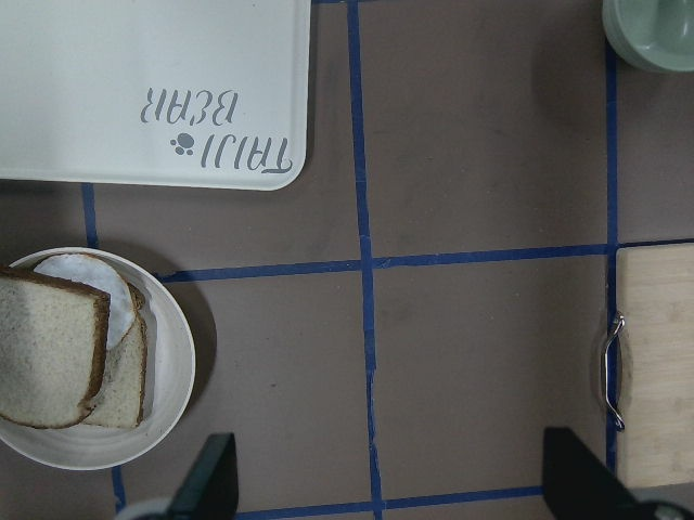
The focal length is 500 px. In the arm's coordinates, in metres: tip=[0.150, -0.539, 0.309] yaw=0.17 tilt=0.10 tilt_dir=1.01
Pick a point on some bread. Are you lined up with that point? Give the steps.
Bread: pixel (54, 319)
Spot straight below the gripper: (342, 309)
Gap right in the picture ≈ -0.240 m
Gap up in the picture ≈ 0.005 m
Picture right, in the arm's axes = (cos(yaw), sin(yaw)) = (cos(0.17), sin(0.17)) = (0.986, 0.169)
Picture up, in the arm's axes = (-sin(yaw), cos(yaw)) = (-0.169, 0.986)
Move = gap right × picture right + gap up × picture up = -0.240 × (0.986, 0.169) + 0.005 × (-0.169, 0.986) = (-0.237, -0.036) m
Goal = tip + move = (0.150, -0.539) + (-0.237, -0.036) = (-0.087, -0.575) m
Length of the move = √((-0.237)² + (-0.036)²) = 0.240 m
Lined up (within 0.02 m)? 0.240 ≥ 0.02, so no
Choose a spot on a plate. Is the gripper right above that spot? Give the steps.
Plate: pixel (82, 446)
Spot straight below the gripper: (342, 309)
Gap right in the picture ≈ -0.240 m
Gap up in the picture ≈ -0.119 m
Picture right, in the arm's axes = (cos(yaw), sin(yaw)) = (cos(0.17), sin(0.17)) = (0.986, 0.169)
Picture up, in the arm's axes = (-sin(yaw), cos(yaw)) = (-0.169, 0.986)
Move = gap right × picture right + gap up × picture up = -0.240 × (0.986, 0.169) + (-0.119) × (-0.169, 0.986) = (-0.217, -0.158) m
Goal = tip + move = (0.150, -0.539) + (-0.217, -0.158) = (-0.067, -0.697) m
Length of the move = √((-0.217)² + (-0.158)²) = 0.268 m
Lined up (within 0.02 m)? 0.268 ≥ 0.02, so no
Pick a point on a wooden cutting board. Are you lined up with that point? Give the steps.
Wooden cutting board: pixel (654, 273)
Spot straight below the gripper: (342, 309)
Gap right in the picture ≈ 0.293 m
Gap up in the picture ≈ 0.027 m
Picture right, in the arm's axes = (cos(yaw), sin(yaw)) = (cos(0.17), sin(0.17)) = (0.986, 0.169)
Picture up, in the arm's axes = (-sin(yaw), cos(yaw)) = (-0.169, 0.986)
Move = gap right × picture right + gap up × picture up = 0.293 × (0.986, 0.169) + 0.027 × (-0.169, 0.986) = (0.284, 0.076) m
Goal = tip + move = (0.150, -0.539) + (0.284, 0.076) = (0.434, -0.463) m
Length of the move = √(0.284² + 0.076²) = 0.294 m
Lined up (within 0.02 m)? 0.294 ≥ 0.02, so no
